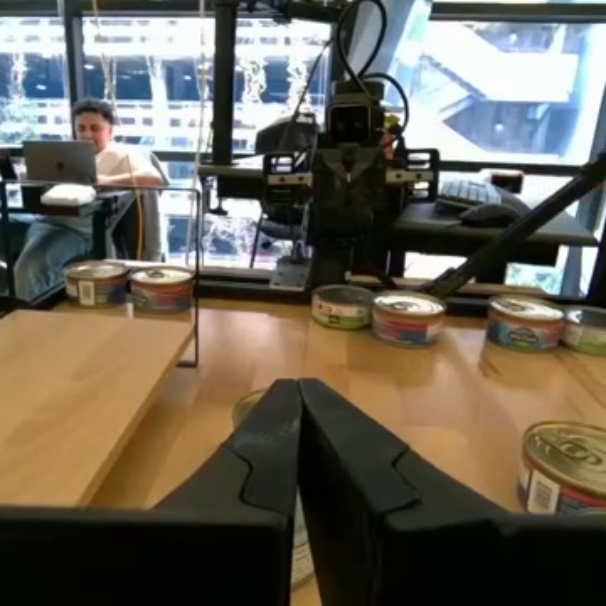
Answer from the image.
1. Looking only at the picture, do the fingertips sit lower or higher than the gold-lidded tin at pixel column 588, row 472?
higher
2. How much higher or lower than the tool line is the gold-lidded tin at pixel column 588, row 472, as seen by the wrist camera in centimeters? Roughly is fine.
down: 16
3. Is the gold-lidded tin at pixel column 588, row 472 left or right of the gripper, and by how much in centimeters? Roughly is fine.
right: 21
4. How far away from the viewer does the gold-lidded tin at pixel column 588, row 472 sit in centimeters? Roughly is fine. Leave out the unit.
34
